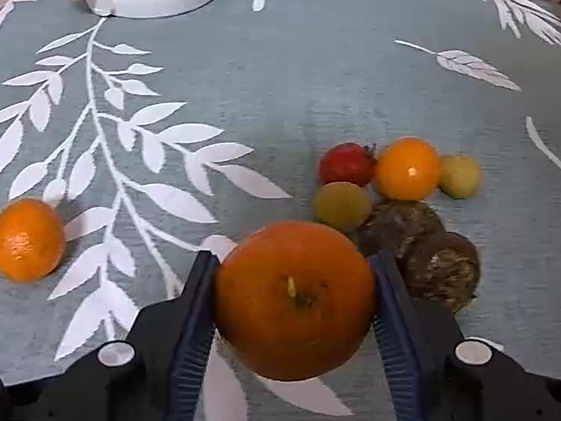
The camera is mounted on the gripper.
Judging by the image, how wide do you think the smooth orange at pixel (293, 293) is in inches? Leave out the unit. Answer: 1.4
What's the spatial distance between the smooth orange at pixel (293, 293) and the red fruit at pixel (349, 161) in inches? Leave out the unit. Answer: 6.3
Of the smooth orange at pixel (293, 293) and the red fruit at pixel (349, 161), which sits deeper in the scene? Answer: red fruit
